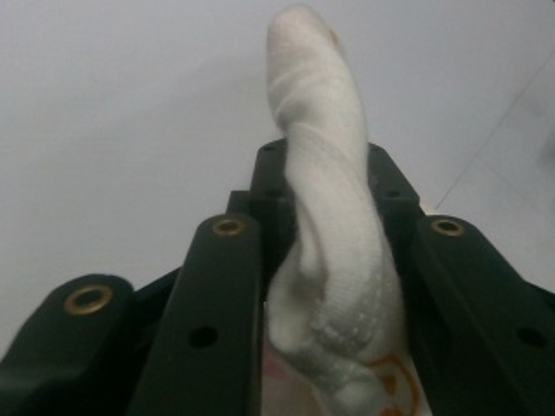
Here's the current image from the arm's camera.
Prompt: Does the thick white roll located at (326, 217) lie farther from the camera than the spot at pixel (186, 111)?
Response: No

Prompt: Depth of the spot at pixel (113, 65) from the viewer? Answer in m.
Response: 0.195 metres

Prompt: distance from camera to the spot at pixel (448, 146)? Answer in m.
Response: 0.228 metres

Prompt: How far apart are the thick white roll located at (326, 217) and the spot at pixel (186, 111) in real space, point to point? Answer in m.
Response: 0.141 metres

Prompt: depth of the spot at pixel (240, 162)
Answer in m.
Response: 0.188 metres

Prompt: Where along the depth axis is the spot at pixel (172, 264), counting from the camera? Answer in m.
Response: 0.159 metres

